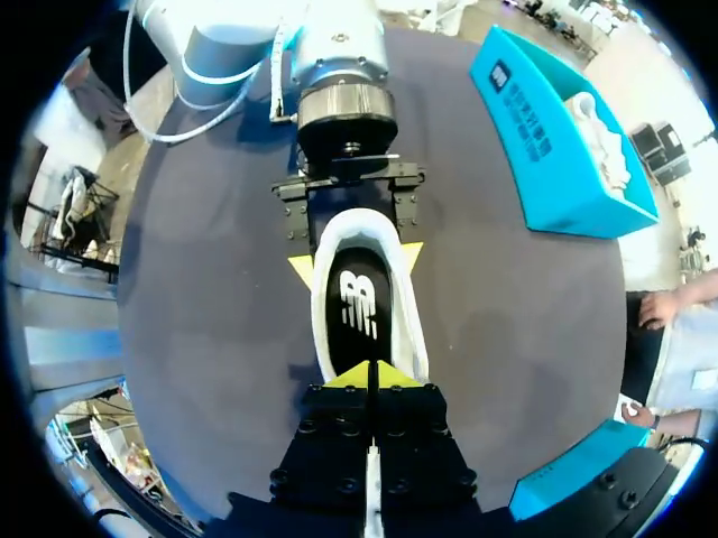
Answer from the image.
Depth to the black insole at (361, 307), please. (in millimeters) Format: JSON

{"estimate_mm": 203}

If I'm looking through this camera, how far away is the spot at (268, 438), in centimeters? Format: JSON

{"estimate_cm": 21}

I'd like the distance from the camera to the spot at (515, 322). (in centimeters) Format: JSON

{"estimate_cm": 26}

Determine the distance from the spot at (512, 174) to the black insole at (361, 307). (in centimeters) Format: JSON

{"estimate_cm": 30}

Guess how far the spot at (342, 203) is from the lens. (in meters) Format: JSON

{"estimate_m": 0.26}

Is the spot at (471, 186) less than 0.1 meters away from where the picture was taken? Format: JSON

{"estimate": false}

